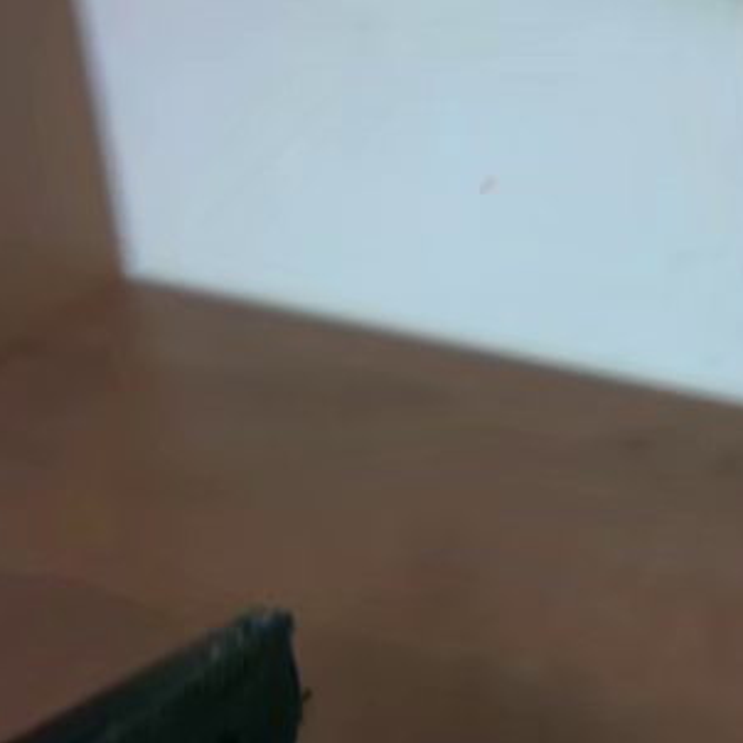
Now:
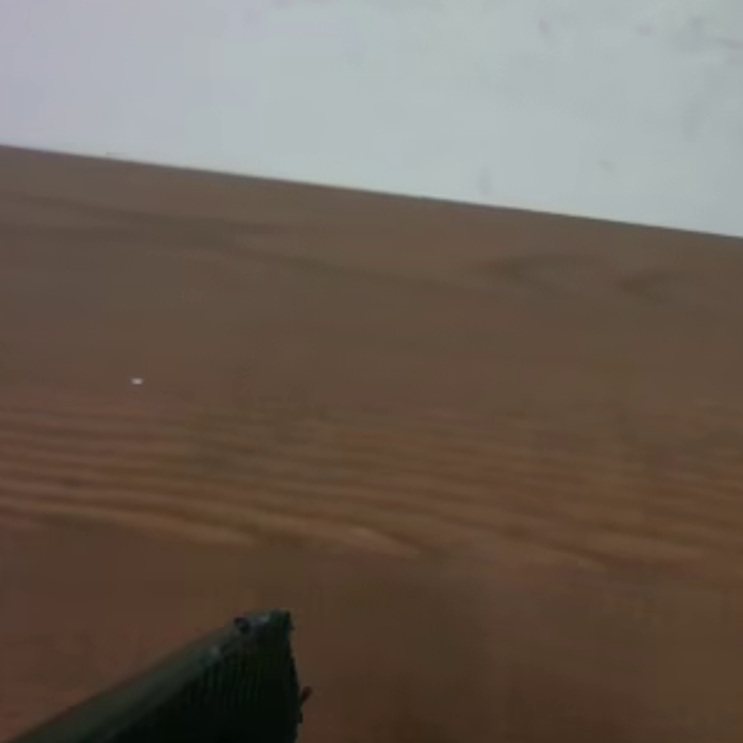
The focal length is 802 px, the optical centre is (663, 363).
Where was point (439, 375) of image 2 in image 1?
[577, 531]
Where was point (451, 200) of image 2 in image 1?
[593, 366]
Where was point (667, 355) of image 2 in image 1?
[740, 527]
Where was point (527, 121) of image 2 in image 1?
[657, 319]
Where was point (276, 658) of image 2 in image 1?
on the gripper
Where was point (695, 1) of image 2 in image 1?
out of view
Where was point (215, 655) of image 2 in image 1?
on the gripper
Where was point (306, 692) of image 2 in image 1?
on the gripper
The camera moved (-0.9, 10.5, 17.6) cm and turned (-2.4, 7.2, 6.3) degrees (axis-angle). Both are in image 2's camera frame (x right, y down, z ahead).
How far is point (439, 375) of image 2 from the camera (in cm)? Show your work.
In image 1: (577, 531)
Lens distortion: small
Corrected for the turn = (577, 531) rotated by (2.4, -7.2, -6.3) degrees = (492, 513)
Shift in y = 513 − 375 = 138 px
Pixels from centre = 513 − 363 = 150 px
Depth = (focal length × move down − pixels from centre × move ahead) ÷ shift = (802 × 10.5 − 150 × 17.6) ÷ 138 = (8421 − 2640) ÷ 138 = 5781 ÷ 138 = 41.9 cm
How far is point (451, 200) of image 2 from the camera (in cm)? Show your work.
In image 1: (593, 366)
Lens distortion: small
Corrected for the turn = (593, 366) rotated by (2.4, -7.2, -6.3) degrees = (489, 346)
Shift in y = 346 − 200 = 146 px
Pixels from centre = 346 − 363 = -17 px
Depth = (focal length × move down − pixels from centre × move ahead) ÷ shift = (802 × 10.5 − (-17) × 17.6) ÷ 146 = (8421 − (-299.2)) ÷ 146 = 8720.2 ÷ 146 = 59.7 cm
